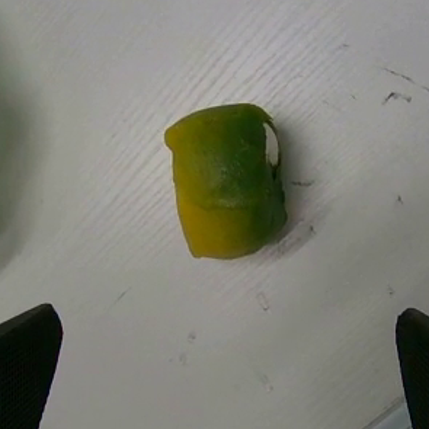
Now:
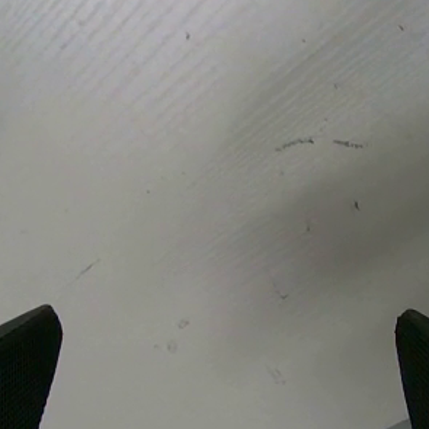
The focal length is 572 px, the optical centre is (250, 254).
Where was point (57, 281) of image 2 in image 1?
[100, 306]
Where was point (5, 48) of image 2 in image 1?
[77, 140]
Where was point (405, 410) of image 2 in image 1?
[374, 410]
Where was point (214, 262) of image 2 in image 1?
[213, 283]
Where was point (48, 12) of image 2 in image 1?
[105, 115]
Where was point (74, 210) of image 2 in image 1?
[115, 249]
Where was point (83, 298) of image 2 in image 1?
[118, 321]
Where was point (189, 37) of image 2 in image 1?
hidden
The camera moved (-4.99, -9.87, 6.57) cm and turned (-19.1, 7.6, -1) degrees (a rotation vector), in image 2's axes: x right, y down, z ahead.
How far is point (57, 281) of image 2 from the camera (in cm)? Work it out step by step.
In image 1: (100, 306)
Lens distortion: small
Without the rotation = (100, 306) rotated by (19.1, -7.6, 1) degrees = (10, 106)
Disparity in y = 106 - 281 = -175 px
Pixels from centre = 106 - 254 = -148 px
Depth = (focal length * move down - pixels from centre * move ahead) / disparity = (572 * (-9.87) - (-148) * 6.57) / (-175) = (-5645.64 - (-972.36)) / (-175) = -4673.28 / (-175) = 26.7 cm
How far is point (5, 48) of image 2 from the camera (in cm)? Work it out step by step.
In image 1: (77, 140)
Lens distortion: small
Without the rotation = (77, 140) rotated by (19.1, -7.6, 1) degrees = (-38, -100)
Disparity in y = -100 - 48 = -148 px
Pixels from centre = -100 - 254 = -354 px
Depth = (focal length * move down - pixels from centre * move ahead) / disparity = (572 * (-9.87) - (-354) * 6.57) / (-148) = (-5645.64 - (-2325.78)) / (-148) = -3319.86 / (-148) = 22.4 cm
